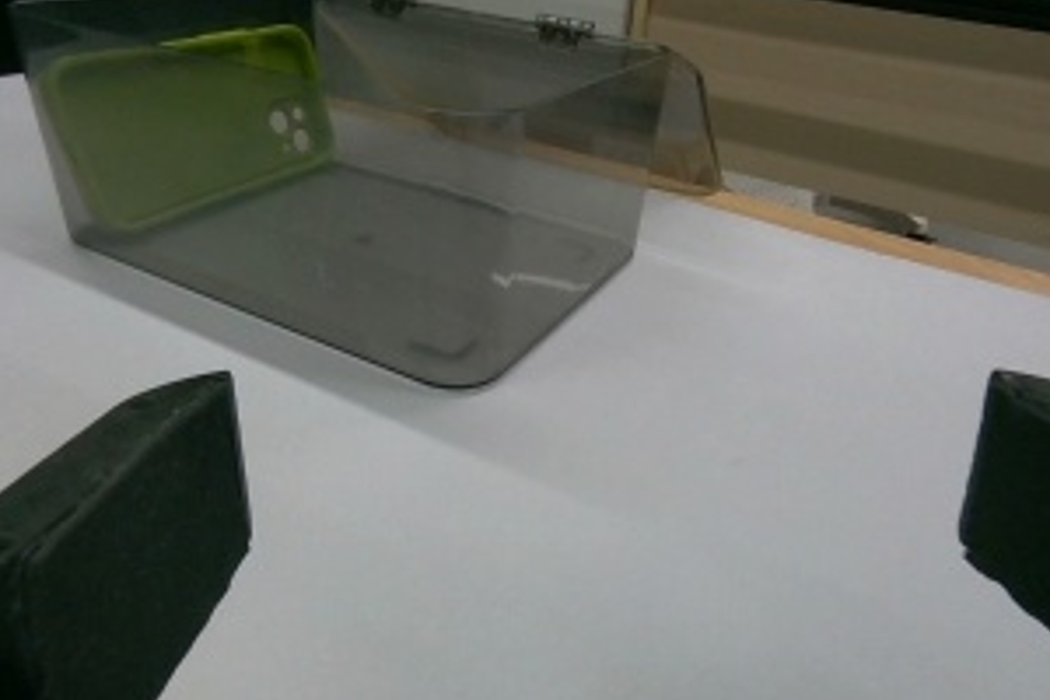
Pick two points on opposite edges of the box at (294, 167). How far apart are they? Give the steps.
Actual size: about 25.7 cm
Edges: (38, 125), (636, 225)
Size in pixels = sqrt((636 - 38)^2 + (225 - 125)^2) = 606 px
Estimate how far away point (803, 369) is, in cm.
30.5
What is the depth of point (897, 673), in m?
0.186
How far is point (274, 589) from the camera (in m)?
0.191
